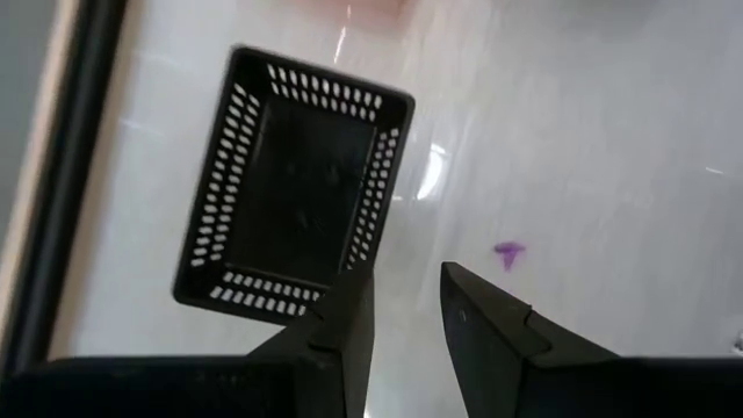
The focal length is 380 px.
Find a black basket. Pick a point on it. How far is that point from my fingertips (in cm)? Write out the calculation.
Where the fingertips would meet: at (409, 278), depth ≈ 11.0 cm
Black basket: at (310, 129), depth ≈ 27.1 cm
Ahead = object depth − fingertip depth = 27.1 − 11.0 = 16.1 cm
Right of the fingertips ≈ -5.6 cm
Down from the fingertips ≈ -7.9 cm
Total distance = √(ahead² + right² + down²) = √(16.1² + (-5.6)² + (-7.9)²) = 18.8 cm
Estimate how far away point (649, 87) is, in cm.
30.4
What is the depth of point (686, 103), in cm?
30.8
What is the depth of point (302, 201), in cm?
27.4
